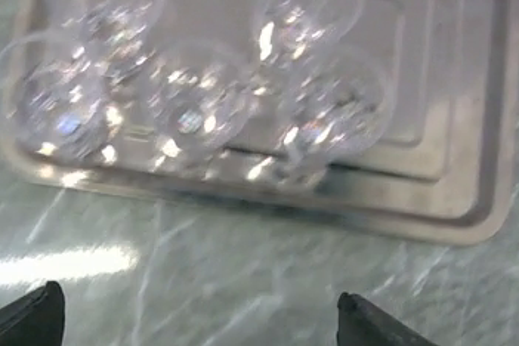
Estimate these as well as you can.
Euclidean distance, fingertips → the tray seen at [499, 98]?
A) 0.349m B) 0.189m
-> A
